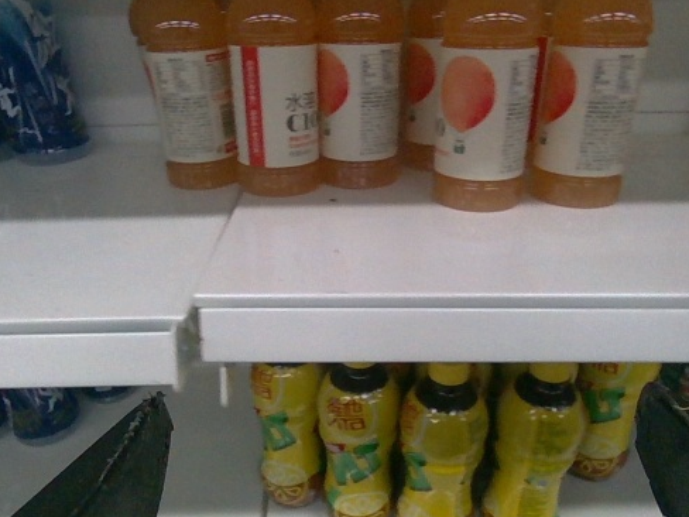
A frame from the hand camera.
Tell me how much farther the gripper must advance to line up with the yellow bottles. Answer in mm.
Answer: The remaining forward travel before the fingers are even with the yellow bottles is 227 mm.
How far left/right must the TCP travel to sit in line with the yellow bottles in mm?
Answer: Measured sideways from the fingers, the position of the yellow bottles is 58 mm to the right.
